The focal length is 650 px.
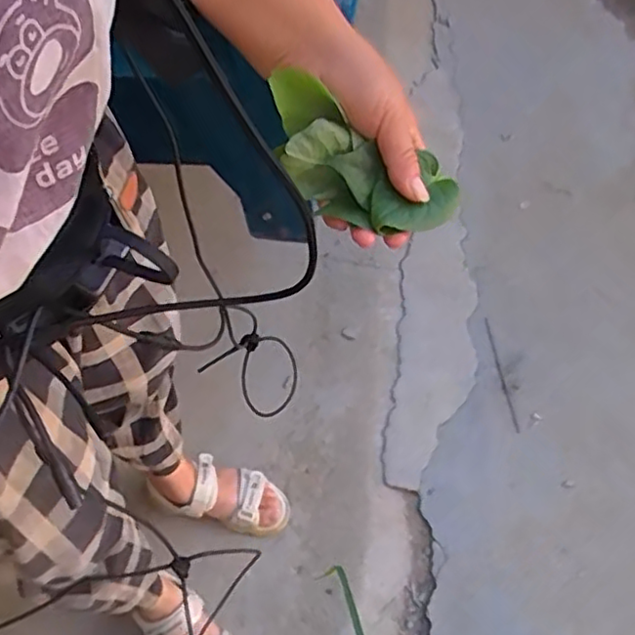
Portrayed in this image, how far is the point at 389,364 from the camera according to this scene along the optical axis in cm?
124.7

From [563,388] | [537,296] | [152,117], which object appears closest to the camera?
[152,117]

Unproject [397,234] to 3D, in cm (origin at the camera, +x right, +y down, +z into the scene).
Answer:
(4.8, -5.0, 39.1)

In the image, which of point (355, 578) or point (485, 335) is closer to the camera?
point (355, 578)

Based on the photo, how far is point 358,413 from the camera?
1.189 m

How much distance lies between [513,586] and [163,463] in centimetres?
58.0

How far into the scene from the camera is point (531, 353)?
4.050 ft

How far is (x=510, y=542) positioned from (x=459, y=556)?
8.8 cm

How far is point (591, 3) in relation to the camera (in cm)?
182.0

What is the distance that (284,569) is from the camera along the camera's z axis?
1066 mm

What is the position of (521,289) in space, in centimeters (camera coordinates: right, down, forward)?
(41.4, -5.7, 132.2)

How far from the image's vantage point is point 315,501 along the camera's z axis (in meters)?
1.121

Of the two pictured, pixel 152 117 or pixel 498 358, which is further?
pixel 498 358

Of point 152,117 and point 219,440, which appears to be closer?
point 152,117

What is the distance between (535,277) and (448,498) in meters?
0.513

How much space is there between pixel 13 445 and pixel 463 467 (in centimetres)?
78.3

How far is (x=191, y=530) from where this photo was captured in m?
1.069

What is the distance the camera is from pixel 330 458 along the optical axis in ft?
3.796

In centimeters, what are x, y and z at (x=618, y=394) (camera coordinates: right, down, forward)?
(53.9, 13.7, 116.5)

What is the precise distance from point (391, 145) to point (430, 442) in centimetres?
85.3

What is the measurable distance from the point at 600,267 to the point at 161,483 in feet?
3.120

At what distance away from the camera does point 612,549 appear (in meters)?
1.048

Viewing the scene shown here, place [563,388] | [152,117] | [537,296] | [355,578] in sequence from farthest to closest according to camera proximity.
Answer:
[537,296] → [563,388] → [355,578] → [152,117]
